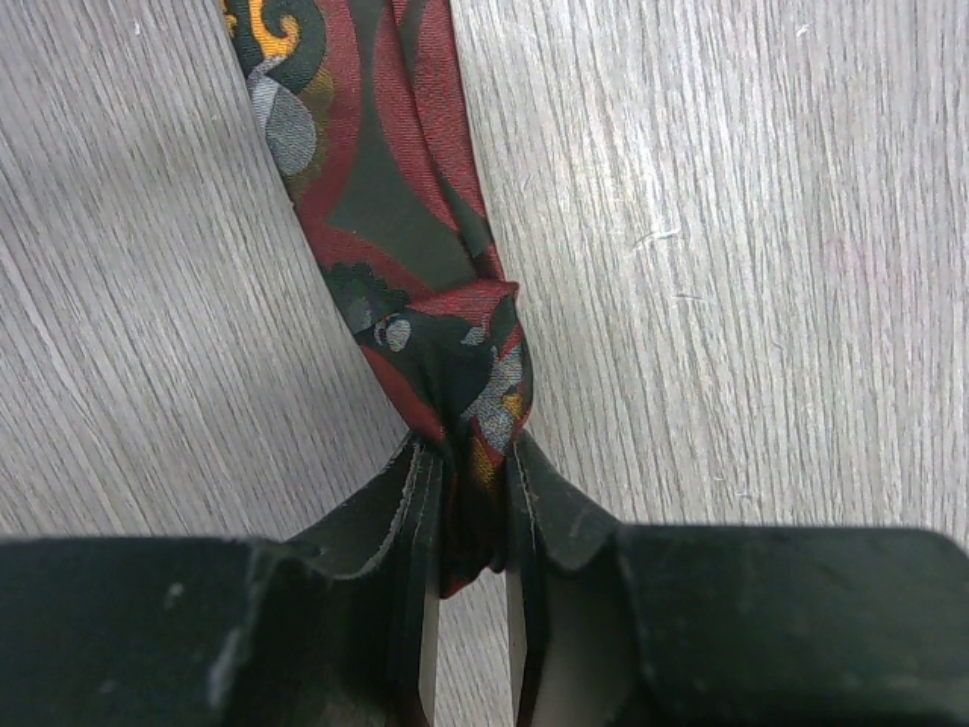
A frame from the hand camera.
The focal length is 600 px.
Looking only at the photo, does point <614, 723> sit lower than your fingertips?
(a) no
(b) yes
(b)
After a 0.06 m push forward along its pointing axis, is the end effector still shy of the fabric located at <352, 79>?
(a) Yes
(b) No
(b)
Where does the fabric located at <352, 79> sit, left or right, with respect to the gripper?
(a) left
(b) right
(a)
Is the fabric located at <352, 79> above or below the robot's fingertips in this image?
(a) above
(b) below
(a)
